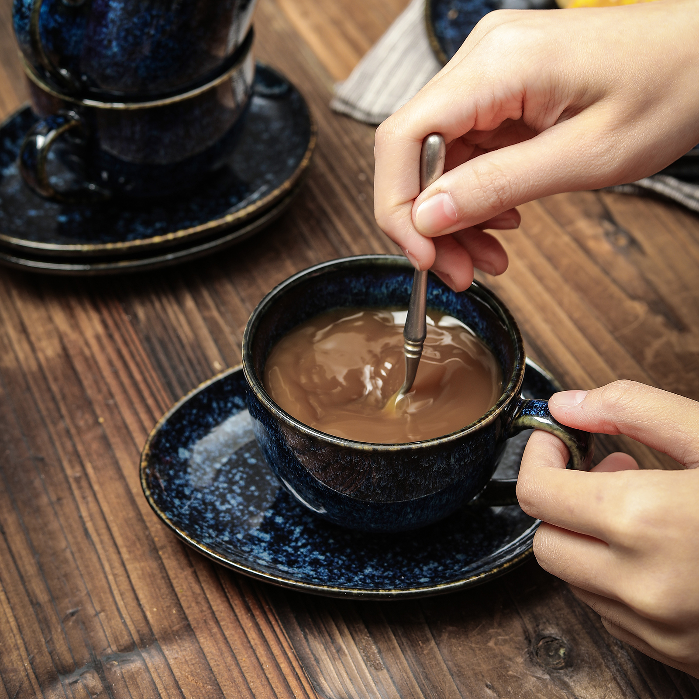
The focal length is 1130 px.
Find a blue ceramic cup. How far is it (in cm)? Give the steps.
Location: (390, 467)
Endpoints: (245, 333), (587, 467)
Apparent size = sqrt((587 - 245)**2 + (467 - 333)**2) = 367 px
Physical size ~ 12.2 cm
Depth = focal length * physical size / apparent size = 1130 * 12.2 / 367 = 37.6 cm
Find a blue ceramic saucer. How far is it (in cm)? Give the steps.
Location: (289, 533)
Endpoints: (140, 469), (523, 558)
Apparent size = sqrt((523 - 140)**2 + (558 - 469)**2) = 393 px
Physical size ~ 14.1 cm
Depth = focal length * physical size / apparent size = 1130 * 14.1 / 393 = 40.5 cm
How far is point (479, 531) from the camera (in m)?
0.403
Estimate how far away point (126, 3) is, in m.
0.468
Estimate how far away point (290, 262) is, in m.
0.529
